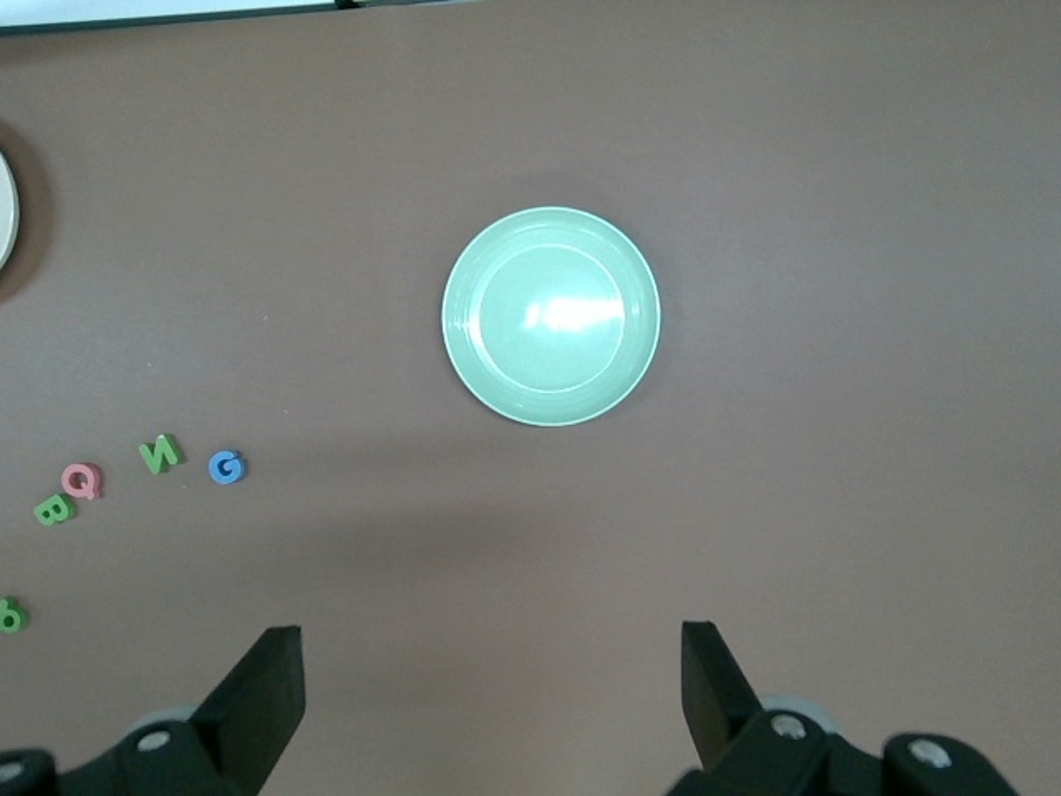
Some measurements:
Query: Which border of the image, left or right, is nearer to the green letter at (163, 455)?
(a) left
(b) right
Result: (a) left
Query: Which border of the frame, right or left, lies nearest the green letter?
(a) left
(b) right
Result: (a) left
